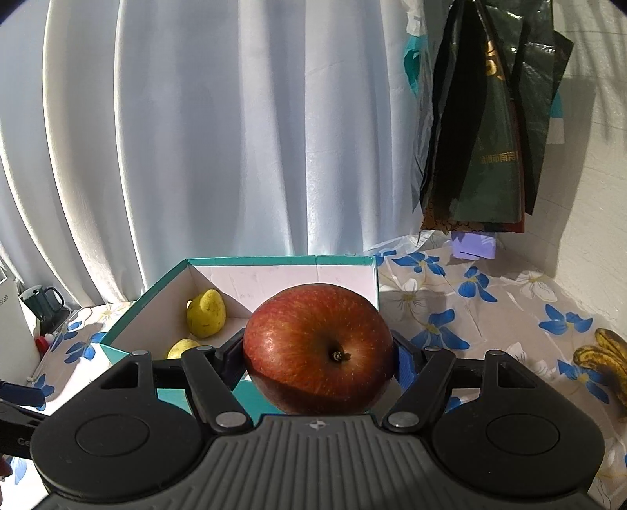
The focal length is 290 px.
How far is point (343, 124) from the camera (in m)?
0.482
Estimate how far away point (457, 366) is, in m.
0.084
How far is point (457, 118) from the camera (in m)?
0.296
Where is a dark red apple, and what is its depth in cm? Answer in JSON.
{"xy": [318, 347], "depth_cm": 9.9}
